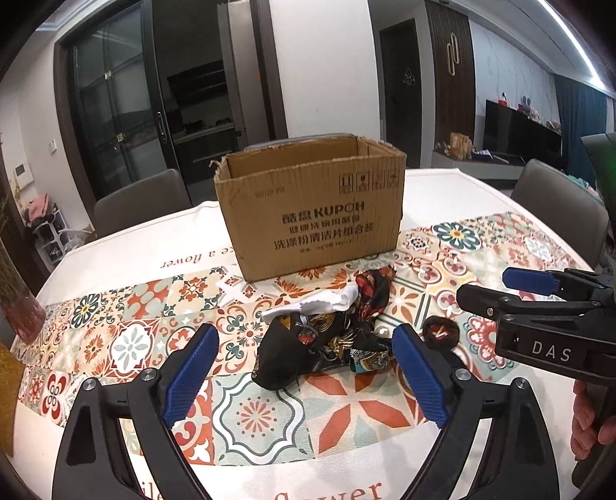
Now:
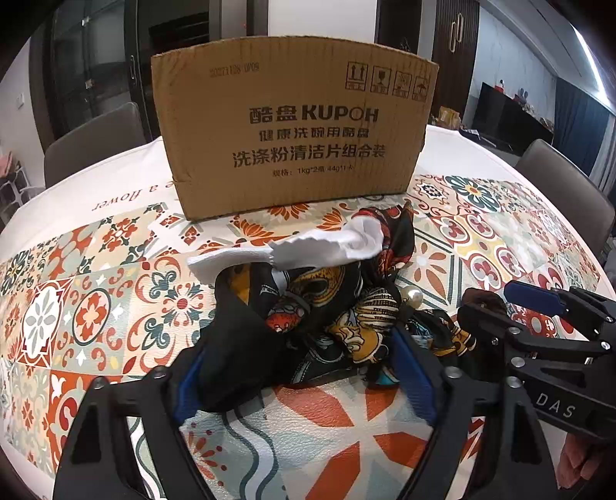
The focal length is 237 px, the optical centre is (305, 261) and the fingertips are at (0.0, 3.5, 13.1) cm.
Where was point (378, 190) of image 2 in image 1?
[373, 251]
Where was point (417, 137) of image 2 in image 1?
[396, 211]
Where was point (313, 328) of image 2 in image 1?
[321, 343]
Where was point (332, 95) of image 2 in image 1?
[331, 200]
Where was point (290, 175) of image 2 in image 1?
[311, 251]
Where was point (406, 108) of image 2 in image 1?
[383, 195]
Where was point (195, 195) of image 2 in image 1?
[251, 267]
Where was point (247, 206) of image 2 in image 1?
[285, 271]
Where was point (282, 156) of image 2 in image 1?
[304, 240]
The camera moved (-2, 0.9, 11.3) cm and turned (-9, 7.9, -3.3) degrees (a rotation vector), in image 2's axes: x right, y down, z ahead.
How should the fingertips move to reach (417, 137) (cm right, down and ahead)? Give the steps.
Same point in image 1: (396, 211)
Lens distortion: too large to triangulate
Estimated depth ≈ 18.2 cm
Right of the camera ≈ 10.5 cm
Down from the camera ≈ -11.6 cm
Offset = (right, down, depth) − fingertips = (10.5, -11.6, 18.2) − (0.0, 3.5, 13.1) = (10.5, -15.1, 5.1) cm
Between the fingers? no
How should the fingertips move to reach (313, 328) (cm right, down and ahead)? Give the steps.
Same point in image 1: (321, 343)
Lens distortion: too large to triangulate
Estimated depth ≈ 10.1 cm
Right of the camera = (x − centre x) × depth / focal length = (313 − 305) × 10.1 / 237 = 0.3 cm
Down from the camera = (y − centre y) × depth / focal length = (328 − 261) × 10.1 / 237 = 2.9 cm
Offset = (right, down, depth) − fingertips = (0.3, 2.9, 10.1) − (0.0, 3.5, 13.1) = (0.3, -0.6, -3.0) cm
Between the fingers? maybe
